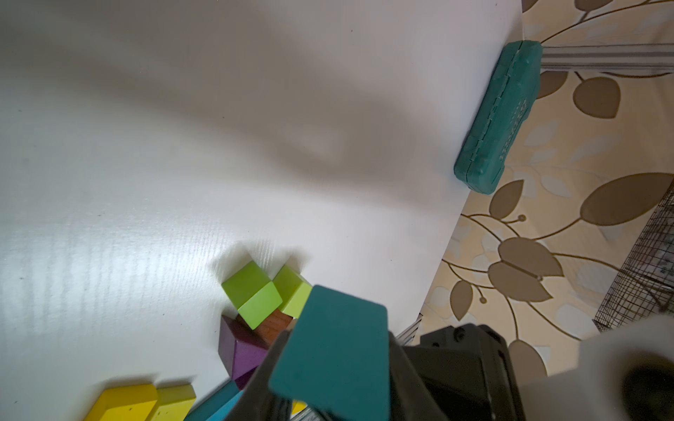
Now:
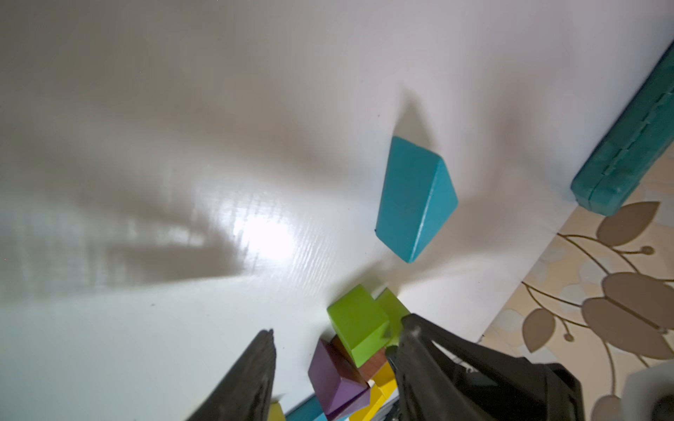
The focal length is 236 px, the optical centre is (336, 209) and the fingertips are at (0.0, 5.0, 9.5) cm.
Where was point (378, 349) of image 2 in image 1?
[272, 312]
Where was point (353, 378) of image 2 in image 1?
[254, 343]
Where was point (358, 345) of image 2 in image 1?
[244, 304]
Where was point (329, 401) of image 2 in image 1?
[233, 367]
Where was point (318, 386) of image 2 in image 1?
[226, 359]
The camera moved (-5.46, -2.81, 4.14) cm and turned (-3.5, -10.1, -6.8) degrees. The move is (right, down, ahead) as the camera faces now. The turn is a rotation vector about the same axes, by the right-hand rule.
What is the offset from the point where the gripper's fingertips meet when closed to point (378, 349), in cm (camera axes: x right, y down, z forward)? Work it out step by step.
Match in image 1: (272, 312)
Lens distortion: small
Without the rotation = (272, 312) rotated by (3.5, 10.1, 6.8) degrees = (306, 287)
Shift in x = 306 - 378 = -72 px
Pixels from centre = 306 - 336 = -30 px
Depth = (focal length * move right - pixels from centre * move ahead) / shift = (236 * (-5.46) - (-30) * 4.14) / (-72) = (-1288.56 - (-124.2)) / (-72) = -1164.36 / (-72) = 16.2 cm
Right of the camera ≈ 2.9 cm
Down from the camera ≈ 9.0 cm
From the fingertips = (right, down, depth) - fingertips = (2.9, 9.0, 16.2) - (0.0, 5.0, 9.5) = (2.9, 4.0, 6.7) cm
Is that point where the fingertips would close? no
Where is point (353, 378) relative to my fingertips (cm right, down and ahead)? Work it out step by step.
Match in image 1: (254, 343)
Lens distortion: small
Without the rotation = (254, 343) rotated by (3.5, 10.1, 6.8) degrees = (287, 311)
Shift in y = 311 - 378 = -67 px
Pixels from centre = 311 - 209 = 102 px
Depth = (focal length * move down - pixels from centre * move ahead) / shift = (236 * (-2.81) - 102 * 4.14) / (-67) = (-663.16 - 422.28) / (-67) = -1085.44 / (-67) = 16.2 cm
Right of the camera ≈ 1.2 cm
Down from the camera ≈ 10.9 cm
From the fingertips = (right, down, depth) - fingertips = (1.2, 10.9, 16.2) - (0.0, 5.0, 9.5) = (1.2, 5.9, 6.7) cm
Is that point where the fingertips would close? no
